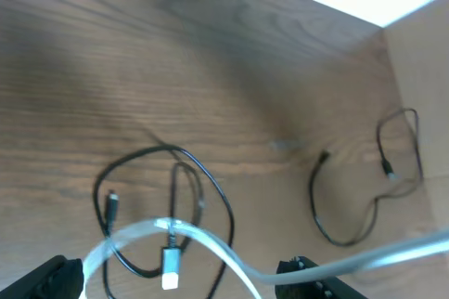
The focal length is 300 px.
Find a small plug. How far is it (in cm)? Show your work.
Location: (172, 252)
Edge pixels: (171, 247), (171, 289)
Span in pixels = 289 − 247 = 42 px
Actual span ≈ 4.5 cm
Depth = focal length × actual span ÷ span in pixels = 300 × 4.5 ÷ 42 = 32.1 cm
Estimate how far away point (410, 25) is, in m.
0.744
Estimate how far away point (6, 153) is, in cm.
26.9
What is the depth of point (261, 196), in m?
0.429
